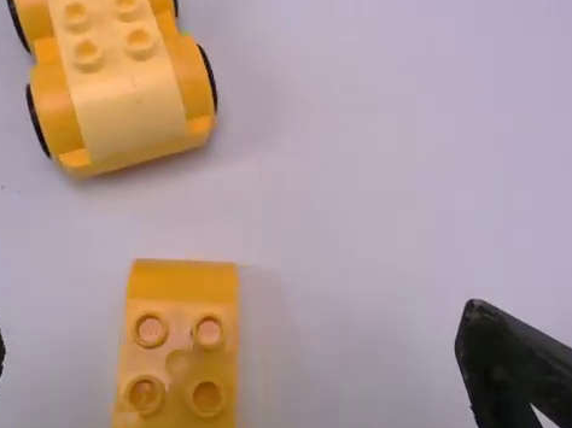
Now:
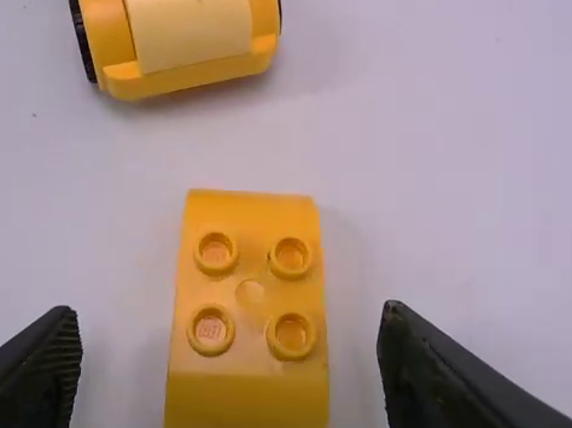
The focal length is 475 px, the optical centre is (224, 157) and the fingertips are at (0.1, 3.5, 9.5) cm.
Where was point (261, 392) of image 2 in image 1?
out of view
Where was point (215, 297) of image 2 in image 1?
[148, 367]
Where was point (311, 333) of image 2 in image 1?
[222, 397]
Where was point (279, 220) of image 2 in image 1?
[202, 302]
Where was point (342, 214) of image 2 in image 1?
[266, 273]
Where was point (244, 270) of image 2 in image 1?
[171, 344]
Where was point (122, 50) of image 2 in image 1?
[72, 137]
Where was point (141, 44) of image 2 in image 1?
[88, 138]
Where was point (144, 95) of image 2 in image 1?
[94, 173]
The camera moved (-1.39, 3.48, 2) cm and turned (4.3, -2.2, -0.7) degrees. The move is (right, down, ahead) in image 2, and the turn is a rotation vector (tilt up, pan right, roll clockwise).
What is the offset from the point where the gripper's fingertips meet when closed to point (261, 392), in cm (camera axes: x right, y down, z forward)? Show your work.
In image 1: out of view, so can't triangulate
Estimated depth: about 8.8 cm
Right of the camera = (x - centre x) * depth / focal length = (261 - 224) * 8.8 / 475 = 0.7 cm
Down from the camera = (y - centre y) * depth / focal length = (392 - 157) * 8.8 / 475 = 4.4 cm
Offset = (right, down, depth) - fingertips = (0.7, 4.4, 8.8) - (0.1, 3.5, 9.5) = (0.6, 0.9, -0.7) cm
Would the fingertips close on that exact spot? yes
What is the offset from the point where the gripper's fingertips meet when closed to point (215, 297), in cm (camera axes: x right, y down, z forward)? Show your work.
In image 1: (148, 367)
Lens distortion: small
With the camera's turn undone = (148, 367) rotated by (-4.3, 2.2, 0.7) degrees = (161, 409)
Disparity in y = 409 - 297 = 112 px
Pixels from centre = 409 - 157 = 252 px
Depth = (focal length * move down - pixels from centre * move ahead) / disparity = (475 * 3.48 - 252 * 2) / 112 = (1653 - 504) / 112 = 1149 / 112 = 10.3 cm
Right of the camera = (x - centre x) * depth / focal length = (215 - 224) * 10.3 / 475 = -0.2 cm
Down from the camera = (y - centre y) * depth / focal length = (297 - 157) * 10.3 / 475 = 3.0 cm
Offset = (right, down, depth) - fingertips = (-0.2, 3.0, 10.3) - (0.1, 3.5, 9.5) = (-0.3, -0.5, 0.8) cm
Would the fingertips close on that exact spot? maybe
